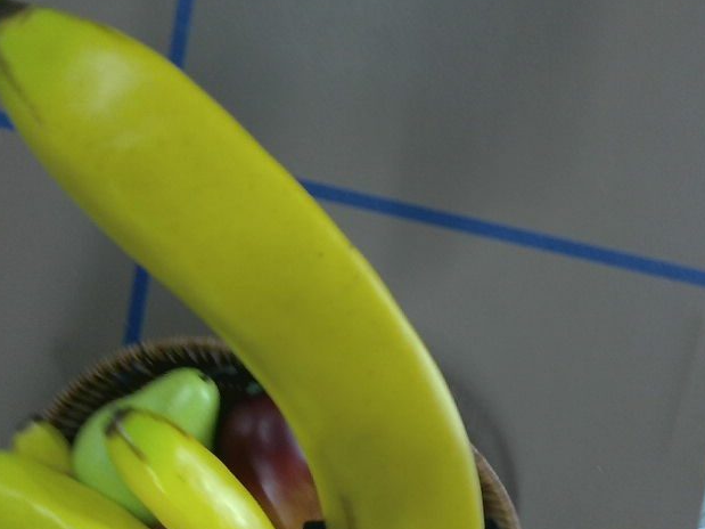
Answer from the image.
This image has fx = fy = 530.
> Find a red apple. Give the pixel, then the depth in centimeters. It may not be in the frame, in which case answer "can't see it".
(262, 452), 25.9 centimeters
> The spot at pixel (124, 204) and the spot at pixel (653, 478): which is further from the camera?
The spot at pixel (653, 478).
> Say the depth of the green pear. (in centimeters)
It may not be in the frame, in which case answer "can't see it".
26.0 centimeters.
